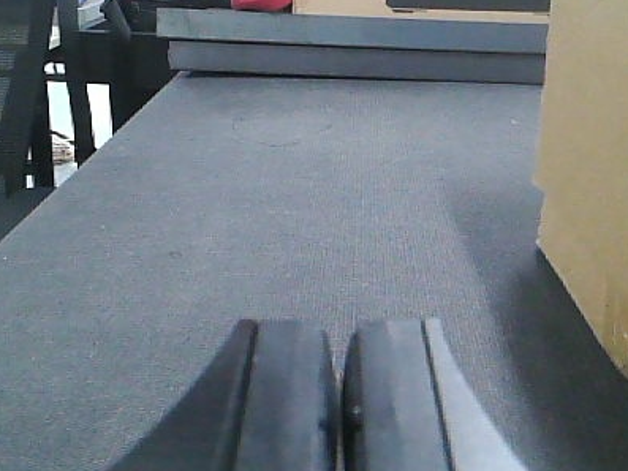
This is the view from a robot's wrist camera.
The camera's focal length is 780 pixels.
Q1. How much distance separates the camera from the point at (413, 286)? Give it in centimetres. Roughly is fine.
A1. Looks like 49 centimetres.

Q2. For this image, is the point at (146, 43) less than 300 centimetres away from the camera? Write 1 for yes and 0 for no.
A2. 1

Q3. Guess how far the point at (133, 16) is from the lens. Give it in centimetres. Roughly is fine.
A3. Its depth is about 129 centimetres.

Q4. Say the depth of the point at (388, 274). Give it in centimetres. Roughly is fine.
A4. 51 centimetres from the camera.

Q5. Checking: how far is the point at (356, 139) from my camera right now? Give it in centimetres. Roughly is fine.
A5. It's roughly 75 centimetres from the lens.

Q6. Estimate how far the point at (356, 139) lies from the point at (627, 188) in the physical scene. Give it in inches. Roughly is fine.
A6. Straight line: 16 inches.

